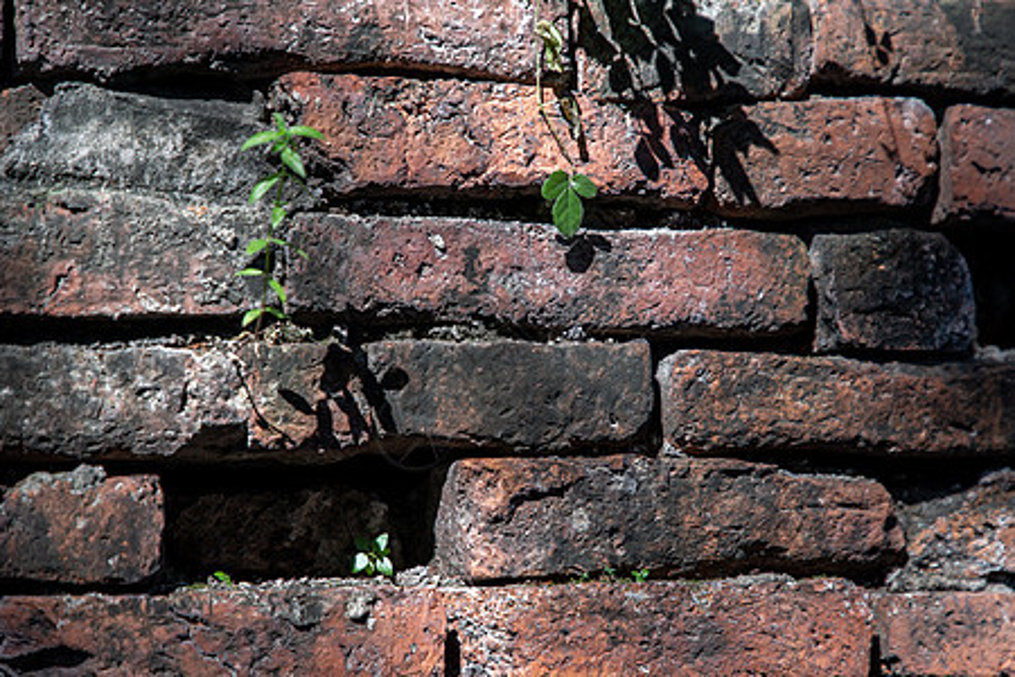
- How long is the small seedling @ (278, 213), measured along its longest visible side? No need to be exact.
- 9 centimeters
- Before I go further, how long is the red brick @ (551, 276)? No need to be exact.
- 22 centimeters
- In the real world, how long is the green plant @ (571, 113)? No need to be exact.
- 10 centimeters
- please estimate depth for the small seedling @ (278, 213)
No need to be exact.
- 59 centimeters
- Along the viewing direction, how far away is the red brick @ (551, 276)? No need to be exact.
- 63 centimeters
